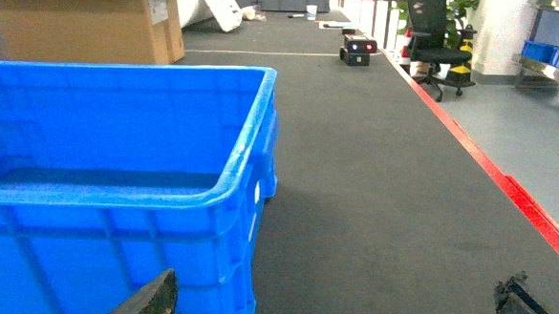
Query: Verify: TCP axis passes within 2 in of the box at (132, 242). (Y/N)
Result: N.
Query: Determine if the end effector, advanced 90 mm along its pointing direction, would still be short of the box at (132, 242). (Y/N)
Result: Y.
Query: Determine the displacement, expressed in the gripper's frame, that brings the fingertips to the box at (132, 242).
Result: Left by 4.7 in / down by 3.2 in / forward by 4.8 in.
